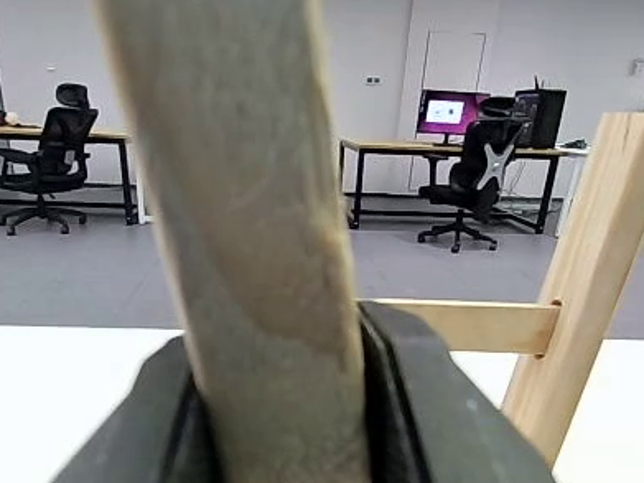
Question: Estimate how far pixel <205, 376> lies from pixel <191, 142> in the physical scene. Give it in centimeters.
Answer: 3.1 centimetres

Question: Could you tell me how far apart pixel <177, 243> and pixel <336, 180> really are in centimeters?
Answer: 2.2 centimetres

Question: Find the distance between pixel <177, 243> and the camera. Give it in centimeters.
Answer: 6.3 centimetres

Question: Camera distance of pixel <191, 142> in centimeters?
Answer: 6.2 centimetres

Question: Give me the range from the camera to pixel <205, 376>. Give it in centimeters.
Answer: 6.5 centimetres

Question: Guess how far pixel <427, 373> is from the lens. Give it in centimeters.
Answer: 6.7 centimetres

